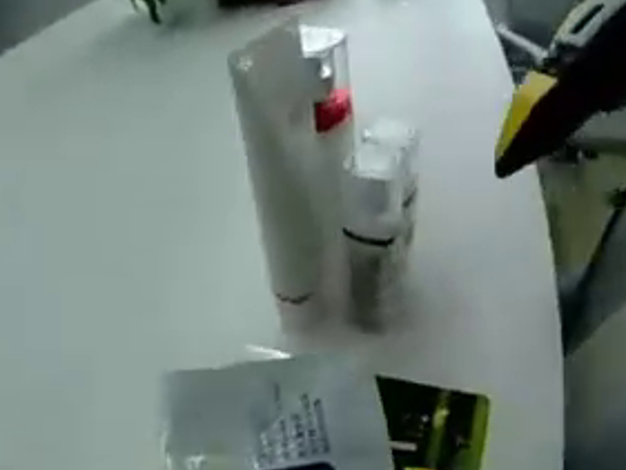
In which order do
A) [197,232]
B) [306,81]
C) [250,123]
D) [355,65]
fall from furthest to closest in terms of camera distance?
[355,65]
[197,232]
[306,81]
[250,123]

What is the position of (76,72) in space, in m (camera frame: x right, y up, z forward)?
(-0.421, 0.305, 0.748)

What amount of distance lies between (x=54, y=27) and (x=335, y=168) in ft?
4.139

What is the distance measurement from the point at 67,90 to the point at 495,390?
744mm

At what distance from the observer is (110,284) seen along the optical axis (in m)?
0.347

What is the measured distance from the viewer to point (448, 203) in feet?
1.280

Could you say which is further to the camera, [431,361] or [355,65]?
[355,65]

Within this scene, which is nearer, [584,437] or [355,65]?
[584,437]

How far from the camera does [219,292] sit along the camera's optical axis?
0.334 meters

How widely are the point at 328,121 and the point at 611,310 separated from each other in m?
0.212

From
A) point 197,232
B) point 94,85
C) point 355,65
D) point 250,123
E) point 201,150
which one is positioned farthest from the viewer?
point 94,85

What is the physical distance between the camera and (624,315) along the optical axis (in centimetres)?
24.1

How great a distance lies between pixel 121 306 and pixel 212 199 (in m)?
0.133

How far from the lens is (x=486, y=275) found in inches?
12.96

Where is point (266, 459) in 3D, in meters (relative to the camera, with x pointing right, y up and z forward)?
(-0.011, -0.058, 0.112)

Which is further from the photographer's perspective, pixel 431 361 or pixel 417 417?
pixel 431 361

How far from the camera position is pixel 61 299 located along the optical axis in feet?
1.105

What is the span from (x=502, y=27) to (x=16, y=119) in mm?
1332

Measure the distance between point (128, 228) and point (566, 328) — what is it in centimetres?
36.7

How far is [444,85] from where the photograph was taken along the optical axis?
1.838ft

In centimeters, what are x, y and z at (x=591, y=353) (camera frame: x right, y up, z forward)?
(18.2, -7.2, 25.9)

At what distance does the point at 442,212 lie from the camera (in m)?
0.382

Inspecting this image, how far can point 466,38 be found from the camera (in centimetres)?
69.4
